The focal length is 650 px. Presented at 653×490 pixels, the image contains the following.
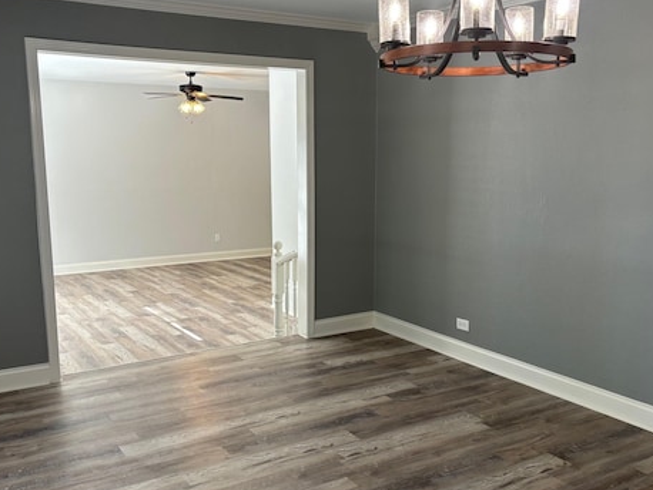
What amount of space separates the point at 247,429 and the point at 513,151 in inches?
99.1

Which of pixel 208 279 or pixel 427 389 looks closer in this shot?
pixel 427 389

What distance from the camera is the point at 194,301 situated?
7.41 m

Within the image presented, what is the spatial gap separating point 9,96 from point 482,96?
124 inches

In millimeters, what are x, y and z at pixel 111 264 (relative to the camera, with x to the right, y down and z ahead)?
(-3079, 280, 9440)

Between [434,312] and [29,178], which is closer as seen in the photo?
[29,178]

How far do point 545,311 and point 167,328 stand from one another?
355 centimetres

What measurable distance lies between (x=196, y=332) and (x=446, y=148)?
2.83m

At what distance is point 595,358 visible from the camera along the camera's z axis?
3992mm

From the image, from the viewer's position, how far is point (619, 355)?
151 inches

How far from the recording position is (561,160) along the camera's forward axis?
4.10m

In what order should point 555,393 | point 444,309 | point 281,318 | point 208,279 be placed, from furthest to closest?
point 208,279
point 281,318
point 444,309
point 555,393

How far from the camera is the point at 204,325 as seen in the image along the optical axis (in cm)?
629

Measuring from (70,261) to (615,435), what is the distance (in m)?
7.67

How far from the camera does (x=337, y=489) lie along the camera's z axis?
3.09 m

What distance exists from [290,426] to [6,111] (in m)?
2.69

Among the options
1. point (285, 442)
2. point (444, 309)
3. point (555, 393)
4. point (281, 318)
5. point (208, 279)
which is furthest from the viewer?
point (208, 279)

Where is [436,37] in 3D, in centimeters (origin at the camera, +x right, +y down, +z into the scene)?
(39, -73, 231)

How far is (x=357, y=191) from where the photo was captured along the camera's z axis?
5660 mm

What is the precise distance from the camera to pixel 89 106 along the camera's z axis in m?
9.13

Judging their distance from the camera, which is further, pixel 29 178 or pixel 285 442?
pixel 29 178

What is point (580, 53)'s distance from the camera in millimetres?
3908

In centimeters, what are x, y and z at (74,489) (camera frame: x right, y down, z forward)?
(-120, 117, 312)
